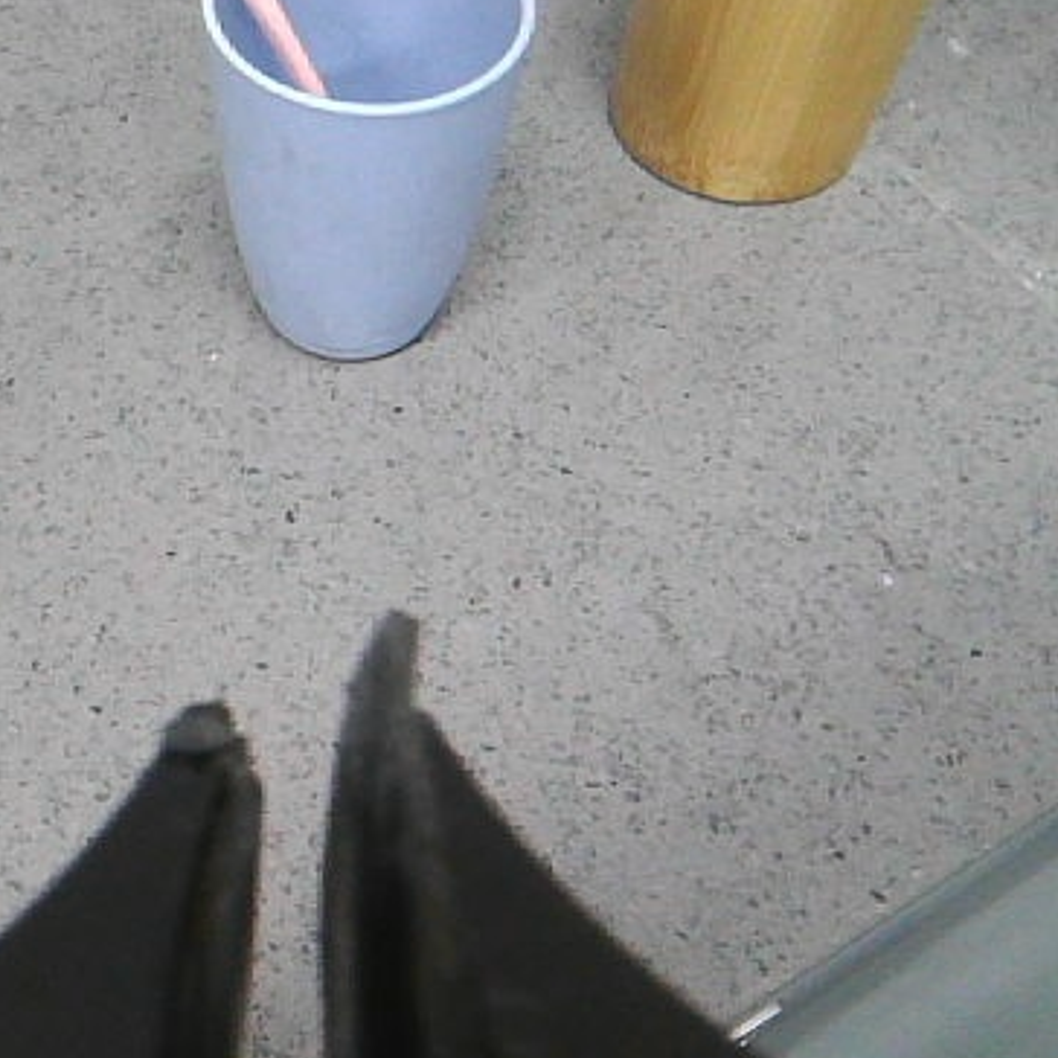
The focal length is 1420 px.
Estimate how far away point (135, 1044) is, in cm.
6.6
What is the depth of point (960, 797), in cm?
33.9
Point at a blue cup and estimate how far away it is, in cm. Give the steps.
Location: (358, 184)
Edge pixels: (219, 127), (504, 127)
Size in pixels = 504 − 219 = 285 px
Actual size ≈ 6.8 cm
Distance = focal length × actual size ÷ size in pixels = 1420 × 6.8 ÷ 285 = 33.9 cm
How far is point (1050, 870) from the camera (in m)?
0.330
